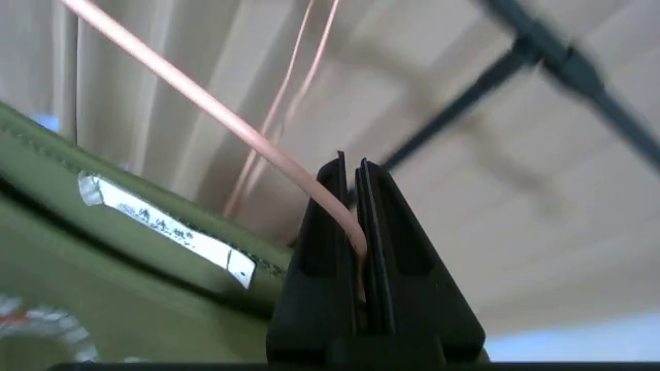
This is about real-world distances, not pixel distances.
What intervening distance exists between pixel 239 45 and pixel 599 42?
2.113ft

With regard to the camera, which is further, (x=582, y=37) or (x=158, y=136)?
(x=158, y=136)

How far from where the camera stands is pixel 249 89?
2.458 ft

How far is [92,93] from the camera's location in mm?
859

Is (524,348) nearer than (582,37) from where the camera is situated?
No

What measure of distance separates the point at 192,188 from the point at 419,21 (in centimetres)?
82.9

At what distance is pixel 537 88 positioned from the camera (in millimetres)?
567

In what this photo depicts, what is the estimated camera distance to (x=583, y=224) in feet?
2.229

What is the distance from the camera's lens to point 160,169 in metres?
1.040

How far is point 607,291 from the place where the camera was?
745 mm

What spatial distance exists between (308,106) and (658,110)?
663 mm

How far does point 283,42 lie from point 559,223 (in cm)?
68.7

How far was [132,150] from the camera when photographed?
1013 mm

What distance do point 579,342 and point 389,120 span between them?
76.5 centimetres

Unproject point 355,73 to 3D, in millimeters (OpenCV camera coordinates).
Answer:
(53, -228, 667)

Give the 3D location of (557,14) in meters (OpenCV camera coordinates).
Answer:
(0.365, -0.276, 0.523)

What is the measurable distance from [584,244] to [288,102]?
2.344 ft

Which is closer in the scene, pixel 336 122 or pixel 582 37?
pixel 582 37

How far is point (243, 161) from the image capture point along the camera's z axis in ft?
3.030

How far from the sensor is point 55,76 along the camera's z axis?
2.672ft

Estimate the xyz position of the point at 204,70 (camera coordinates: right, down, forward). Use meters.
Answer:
(-0.275, -0.259, 0.732)
